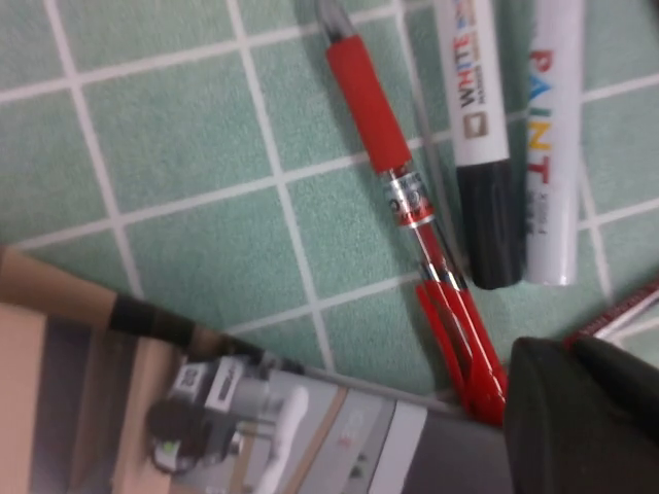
- Estimate the distance from the camera to the red pen at x=396, y=170. Use millimetres. Don't guess: give skip if it isn't shown.
- 173 millimeters
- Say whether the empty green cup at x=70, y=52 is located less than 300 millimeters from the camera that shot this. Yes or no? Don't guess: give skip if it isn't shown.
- skip
- What distance separates pixel x=513, y=66 from the camera? Use millimetres.
- 187 millimeters
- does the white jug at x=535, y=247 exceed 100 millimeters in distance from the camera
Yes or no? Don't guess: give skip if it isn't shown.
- skip
